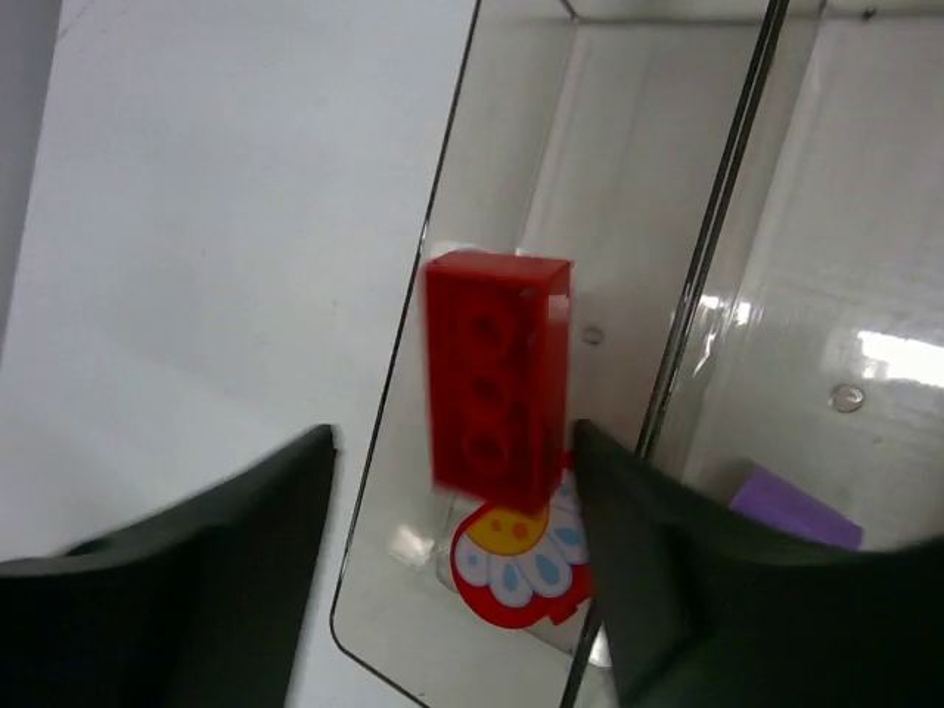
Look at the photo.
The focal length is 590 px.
the small red lego seen at column 496, row 306 how wide
[A] 2.3 inches
[B] 1.3 inches
[C] 0.8 inches
[B] 1.3 inches

What's the span of the small red lego seen at column 496, row 306 along its longest direction?
[A] 2.4 inches
[B] 10.9 inches
[C] 5.2 inches
[D] 1.1 inches
[A] 2.4 inches

From the camera's point of view, which is nearer: the purple block or the small red lego seen at column 496, row 306?
[A] the purple block
[B] the small red lego
[B] the small red lego

